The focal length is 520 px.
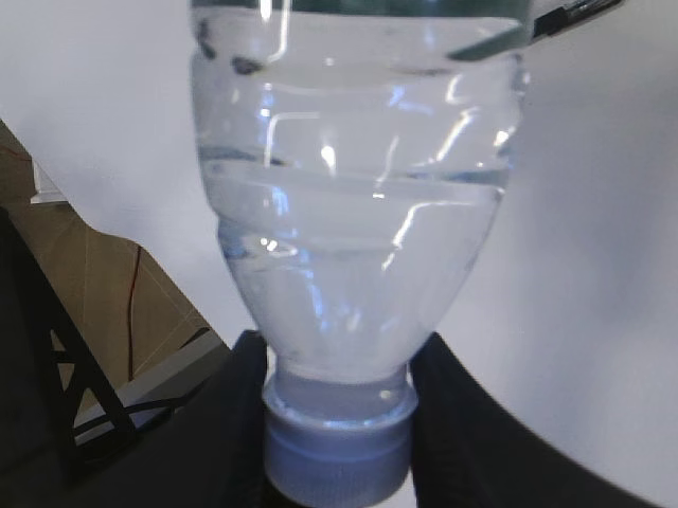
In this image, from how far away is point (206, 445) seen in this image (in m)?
0.073

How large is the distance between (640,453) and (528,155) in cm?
18.7

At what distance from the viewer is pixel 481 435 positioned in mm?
75

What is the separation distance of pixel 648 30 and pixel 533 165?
105mm

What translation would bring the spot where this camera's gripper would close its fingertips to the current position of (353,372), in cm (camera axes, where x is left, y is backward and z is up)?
(-0.3, 2.7, 0.1)

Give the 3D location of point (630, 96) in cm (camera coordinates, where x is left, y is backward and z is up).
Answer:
(-17.6, -31.8, 8.4)

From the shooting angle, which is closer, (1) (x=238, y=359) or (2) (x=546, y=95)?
(1) (x=238, y=359)

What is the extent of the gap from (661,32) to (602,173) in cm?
9.2

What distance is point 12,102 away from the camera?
48.5cm

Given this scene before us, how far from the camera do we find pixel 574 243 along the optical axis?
32.0cm

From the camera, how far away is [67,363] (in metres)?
0.478

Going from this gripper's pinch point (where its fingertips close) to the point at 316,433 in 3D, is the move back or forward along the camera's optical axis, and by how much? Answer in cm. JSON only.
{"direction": "back", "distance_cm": 3.4}

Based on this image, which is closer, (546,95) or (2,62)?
(546,95)

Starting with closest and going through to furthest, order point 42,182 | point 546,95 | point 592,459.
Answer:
point 592,459 < point 546,95 < point 42,182

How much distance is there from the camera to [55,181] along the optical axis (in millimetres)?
460

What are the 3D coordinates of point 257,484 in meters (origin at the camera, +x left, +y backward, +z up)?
(0.013, -0.080, -0.038)

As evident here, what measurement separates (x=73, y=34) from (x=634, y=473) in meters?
0.539

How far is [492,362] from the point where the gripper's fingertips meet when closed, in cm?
23.6

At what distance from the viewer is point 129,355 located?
1312 mm

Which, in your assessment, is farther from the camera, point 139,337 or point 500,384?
point 139,337

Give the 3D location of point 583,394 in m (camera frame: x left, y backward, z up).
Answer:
(-0.144, -0.312, -0.095)

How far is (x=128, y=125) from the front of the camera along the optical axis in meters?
0.437

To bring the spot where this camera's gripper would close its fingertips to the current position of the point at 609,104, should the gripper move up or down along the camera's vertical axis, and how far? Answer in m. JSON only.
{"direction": "up", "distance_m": 0.105}

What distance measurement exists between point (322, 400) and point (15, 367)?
0.453 meters

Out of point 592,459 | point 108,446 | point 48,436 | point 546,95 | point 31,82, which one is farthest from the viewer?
point 108,446

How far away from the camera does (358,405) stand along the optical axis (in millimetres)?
90
